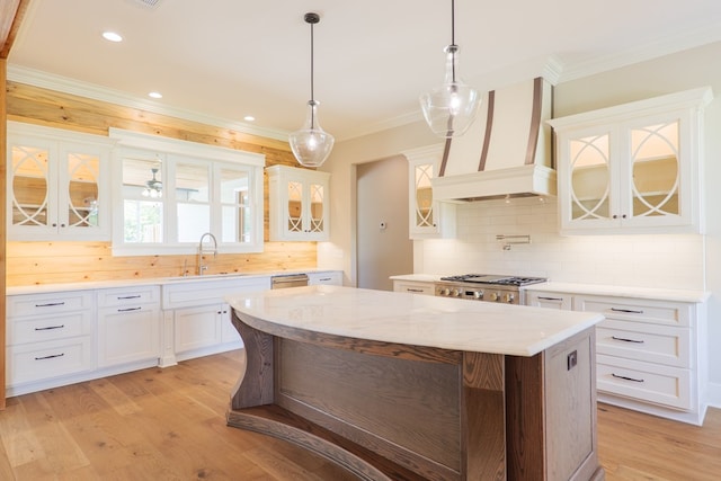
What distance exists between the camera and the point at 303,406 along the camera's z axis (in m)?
2.58

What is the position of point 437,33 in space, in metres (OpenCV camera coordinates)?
(0.59, -1.57, 3.12)

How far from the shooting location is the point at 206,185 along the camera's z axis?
4961 mm

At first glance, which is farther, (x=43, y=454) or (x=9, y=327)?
(x=9, y=327)

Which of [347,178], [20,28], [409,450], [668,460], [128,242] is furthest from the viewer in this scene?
[347,178]

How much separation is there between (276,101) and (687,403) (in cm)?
448

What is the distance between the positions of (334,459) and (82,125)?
3.98m

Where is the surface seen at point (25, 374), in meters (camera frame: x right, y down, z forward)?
(-2.74, 1.10, 3.36)

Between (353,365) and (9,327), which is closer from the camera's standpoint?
(353,365)

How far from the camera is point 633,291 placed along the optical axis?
319cm

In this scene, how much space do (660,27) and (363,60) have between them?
227 cm

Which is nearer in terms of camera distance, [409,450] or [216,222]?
[409,450]

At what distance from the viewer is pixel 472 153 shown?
4.02m

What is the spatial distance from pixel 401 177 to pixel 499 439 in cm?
432

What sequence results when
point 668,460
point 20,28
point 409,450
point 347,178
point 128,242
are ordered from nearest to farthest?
point 409,450 < point 668,460 < point 20,28 < point 128,242 < point 347,178

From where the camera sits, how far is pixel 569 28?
305cm

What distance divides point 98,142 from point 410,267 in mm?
3737

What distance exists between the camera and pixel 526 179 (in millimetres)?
3520

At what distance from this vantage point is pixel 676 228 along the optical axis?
301 cm

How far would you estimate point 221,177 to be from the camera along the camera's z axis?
5.09m

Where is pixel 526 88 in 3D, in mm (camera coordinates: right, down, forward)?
(1526, -1397, 3770)

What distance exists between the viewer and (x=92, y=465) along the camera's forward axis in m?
2.32

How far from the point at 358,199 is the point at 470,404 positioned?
4638 mm
